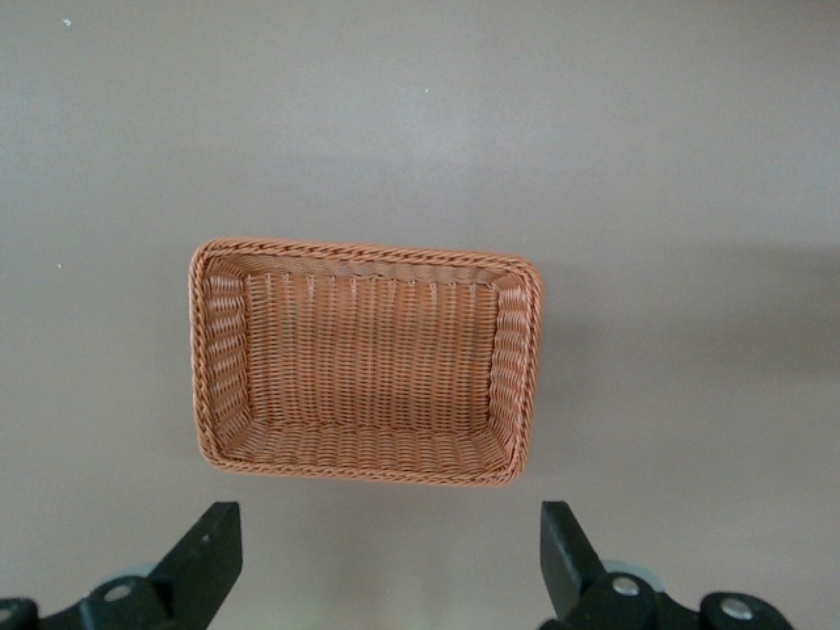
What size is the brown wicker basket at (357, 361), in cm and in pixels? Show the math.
Real size ≈ 34.3 cm
Edges: (193, 352), (534, 372)
Size in pixels = sqrt((534 - 193)^2 + (372 - 352)^2) = 342 px
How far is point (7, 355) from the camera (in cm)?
56.7
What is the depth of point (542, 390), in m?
0.579
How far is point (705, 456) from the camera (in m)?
0.596
